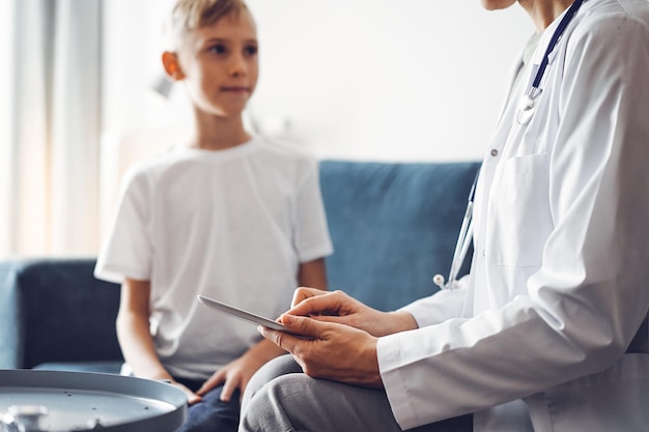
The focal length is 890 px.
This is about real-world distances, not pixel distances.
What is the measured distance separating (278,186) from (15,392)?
94cm

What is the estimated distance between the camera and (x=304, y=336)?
111 centimetres

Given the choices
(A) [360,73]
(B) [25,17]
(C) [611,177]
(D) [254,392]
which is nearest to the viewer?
(C) [611,177]

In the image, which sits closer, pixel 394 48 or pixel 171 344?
pixel 171 344

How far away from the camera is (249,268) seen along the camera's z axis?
1799 millimetres

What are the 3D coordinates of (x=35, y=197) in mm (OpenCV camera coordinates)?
(-1072, -69, 3299)

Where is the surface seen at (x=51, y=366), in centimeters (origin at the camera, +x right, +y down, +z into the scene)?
(-63, 34, 203)

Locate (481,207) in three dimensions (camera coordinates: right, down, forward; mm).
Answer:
(214, -11, 1209)

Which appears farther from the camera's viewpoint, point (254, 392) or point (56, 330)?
point (56, 330)

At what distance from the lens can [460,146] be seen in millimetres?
2246

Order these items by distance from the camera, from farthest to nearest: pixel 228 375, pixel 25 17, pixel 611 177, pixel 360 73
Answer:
pixel 25 17 > pixel 360 73 > pixel 228 375 > pixel 611 177

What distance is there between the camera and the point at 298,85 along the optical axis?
2824 millimetres

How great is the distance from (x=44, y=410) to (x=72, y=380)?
5.9 inches

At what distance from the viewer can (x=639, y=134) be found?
3.13 ft

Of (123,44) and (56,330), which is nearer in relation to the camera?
(56,330)

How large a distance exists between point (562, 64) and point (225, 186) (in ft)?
3.06

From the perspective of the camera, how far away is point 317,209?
6.13ft

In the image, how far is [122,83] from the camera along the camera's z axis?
137 inches

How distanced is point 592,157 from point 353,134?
1.67 meters

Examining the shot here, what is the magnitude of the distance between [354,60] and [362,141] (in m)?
0.24

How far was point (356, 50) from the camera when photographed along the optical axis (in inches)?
102

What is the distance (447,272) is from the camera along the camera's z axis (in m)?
1.88

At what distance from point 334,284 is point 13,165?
5.35 ft
